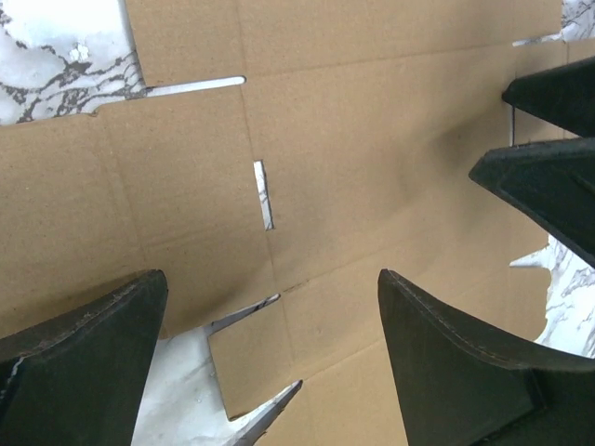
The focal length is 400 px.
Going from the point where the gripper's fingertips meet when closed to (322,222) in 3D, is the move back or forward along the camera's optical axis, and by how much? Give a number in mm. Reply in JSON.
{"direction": "forward", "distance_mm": 39}

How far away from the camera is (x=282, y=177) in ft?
0.564

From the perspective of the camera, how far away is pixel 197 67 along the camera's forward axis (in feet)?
0.474

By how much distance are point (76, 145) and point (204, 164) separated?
43 millimetres

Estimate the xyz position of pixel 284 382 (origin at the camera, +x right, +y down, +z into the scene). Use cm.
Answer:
(-0.7, 7.7, 19.3)

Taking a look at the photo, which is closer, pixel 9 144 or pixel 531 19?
pixel 9 144

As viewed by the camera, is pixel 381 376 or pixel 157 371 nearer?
pixel 157 371

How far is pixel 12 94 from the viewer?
4.62 inches

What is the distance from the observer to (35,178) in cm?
12.4

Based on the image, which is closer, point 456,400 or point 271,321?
point 456,400

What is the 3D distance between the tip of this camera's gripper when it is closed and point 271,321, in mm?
42

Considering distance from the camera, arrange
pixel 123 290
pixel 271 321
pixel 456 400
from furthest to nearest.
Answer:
pixel 271 321, pixel 123 290, pixel 456 400

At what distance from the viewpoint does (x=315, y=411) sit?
208mm

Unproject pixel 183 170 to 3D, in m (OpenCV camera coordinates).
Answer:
(-0.042, -0.019, 0.149)

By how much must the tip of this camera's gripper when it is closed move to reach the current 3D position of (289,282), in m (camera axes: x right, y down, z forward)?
(0.007, 0.006, 0.035)

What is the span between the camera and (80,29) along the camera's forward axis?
12.3cm

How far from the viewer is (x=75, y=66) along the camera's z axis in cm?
12.5

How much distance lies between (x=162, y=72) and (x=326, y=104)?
0.071m

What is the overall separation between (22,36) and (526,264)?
0.316m

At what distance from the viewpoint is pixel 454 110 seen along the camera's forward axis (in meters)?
0.221

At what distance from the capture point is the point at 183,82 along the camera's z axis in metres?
0.143

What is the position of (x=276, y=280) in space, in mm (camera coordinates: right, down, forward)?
(-9, 26, 180)

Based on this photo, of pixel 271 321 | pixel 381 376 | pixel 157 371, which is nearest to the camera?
pixel 157 371

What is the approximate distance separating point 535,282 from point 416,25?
8.52 inches

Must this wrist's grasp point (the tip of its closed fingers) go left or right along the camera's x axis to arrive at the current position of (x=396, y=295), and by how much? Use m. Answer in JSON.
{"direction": "right", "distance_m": 0.041}

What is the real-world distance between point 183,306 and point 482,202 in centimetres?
18.9

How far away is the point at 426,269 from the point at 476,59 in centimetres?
12.0
